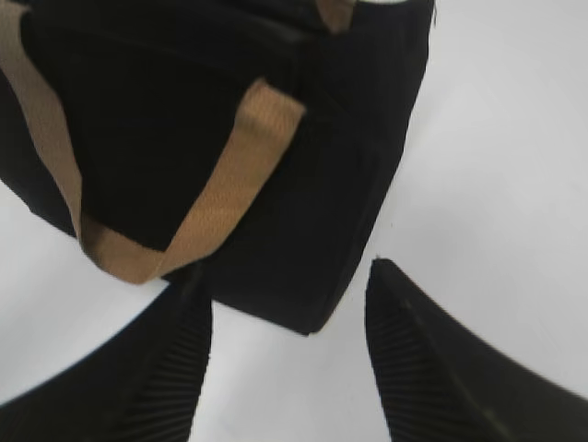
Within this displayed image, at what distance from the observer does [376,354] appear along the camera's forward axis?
0.371 ft

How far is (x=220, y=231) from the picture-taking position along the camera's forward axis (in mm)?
243

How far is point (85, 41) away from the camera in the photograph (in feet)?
0.661

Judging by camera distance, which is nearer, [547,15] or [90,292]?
[90,292]

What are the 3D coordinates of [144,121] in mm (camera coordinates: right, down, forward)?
(-73, -49, 222)

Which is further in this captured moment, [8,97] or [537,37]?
[537,37]

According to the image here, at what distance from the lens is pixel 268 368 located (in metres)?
0.320

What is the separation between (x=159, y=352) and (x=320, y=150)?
0.141 metres

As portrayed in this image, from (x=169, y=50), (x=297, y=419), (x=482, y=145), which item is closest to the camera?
(x=169, y=50)

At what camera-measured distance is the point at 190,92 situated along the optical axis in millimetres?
204

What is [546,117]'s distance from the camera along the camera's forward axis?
0.419 meters

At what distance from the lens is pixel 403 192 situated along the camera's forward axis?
1.244ft

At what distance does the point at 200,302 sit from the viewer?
105 mm

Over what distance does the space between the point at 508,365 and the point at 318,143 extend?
5.55 inches

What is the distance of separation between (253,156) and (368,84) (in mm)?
60

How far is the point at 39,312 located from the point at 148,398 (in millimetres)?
303

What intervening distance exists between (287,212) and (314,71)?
0.250 ft

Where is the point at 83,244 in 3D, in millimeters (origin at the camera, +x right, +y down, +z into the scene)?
(-130, 15, 282)

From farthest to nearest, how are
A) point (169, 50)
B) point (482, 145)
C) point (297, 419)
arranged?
1. point (482, 145)
2. point (297, 419)
3. point (169, 50)

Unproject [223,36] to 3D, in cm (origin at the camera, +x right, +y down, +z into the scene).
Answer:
(-2.9, -7.7, 18.7)

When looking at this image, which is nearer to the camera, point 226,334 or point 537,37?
point 226,334

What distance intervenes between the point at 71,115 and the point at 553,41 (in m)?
0.461

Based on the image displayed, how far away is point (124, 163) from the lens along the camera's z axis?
24.5 centimetres
